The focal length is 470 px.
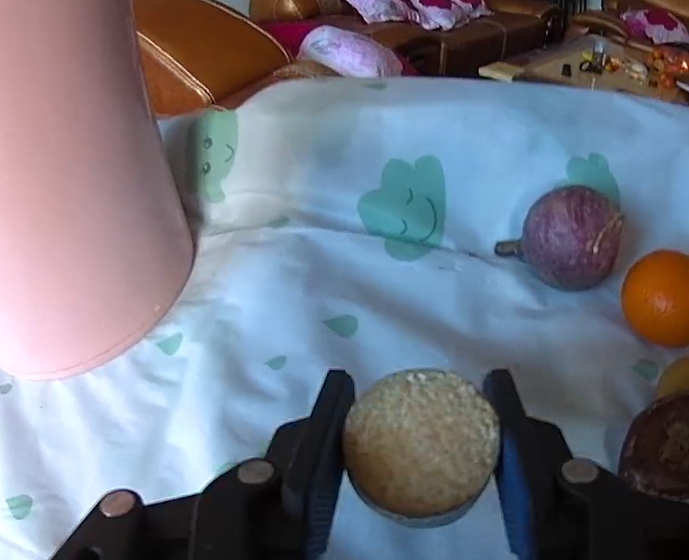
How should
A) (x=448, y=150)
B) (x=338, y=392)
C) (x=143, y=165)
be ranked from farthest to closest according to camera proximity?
1. (x=448, y=150)
2. (x=143, y=165)
3. (x=338, y=392)

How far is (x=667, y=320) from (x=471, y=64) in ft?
7.907

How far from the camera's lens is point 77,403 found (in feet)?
0.566

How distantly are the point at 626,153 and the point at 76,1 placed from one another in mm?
271

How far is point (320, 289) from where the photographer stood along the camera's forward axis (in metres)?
0.202

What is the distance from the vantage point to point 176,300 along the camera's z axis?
0.218 metres

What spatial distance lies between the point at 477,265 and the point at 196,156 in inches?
6.74

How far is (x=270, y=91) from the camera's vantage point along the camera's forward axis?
0.843ft

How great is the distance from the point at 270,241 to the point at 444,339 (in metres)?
0.099

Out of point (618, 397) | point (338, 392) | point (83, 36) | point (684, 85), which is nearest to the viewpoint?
point (338, 392)

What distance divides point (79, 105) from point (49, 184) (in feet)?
0.102

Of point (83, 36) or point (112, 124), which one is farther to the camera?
point (112, 124)

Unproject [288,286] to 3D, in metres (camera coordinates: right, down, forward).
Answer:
(-0.025, 0.003, 0.205)

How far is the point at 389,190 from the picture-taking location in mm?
234

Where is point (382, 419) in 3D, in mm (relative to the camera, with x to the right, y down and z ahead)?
(8, 31, 101)

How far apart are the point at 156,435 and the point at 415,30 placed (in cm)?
219.1

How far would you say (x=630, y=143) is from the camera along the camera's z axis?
0.711ft

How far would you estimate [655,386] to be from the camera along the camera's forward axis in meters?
0.158

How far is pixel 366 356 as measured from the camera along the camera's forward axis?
177 millimetres

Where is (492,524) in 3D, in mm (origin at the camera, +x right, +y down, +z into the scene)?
(43, 77, 127)

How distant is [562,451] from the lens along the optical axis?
82 mm

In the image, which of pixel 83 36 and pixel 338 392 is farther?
pixel 83 36

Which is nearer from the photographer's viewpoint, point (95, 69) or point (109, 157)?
point (95, 69)
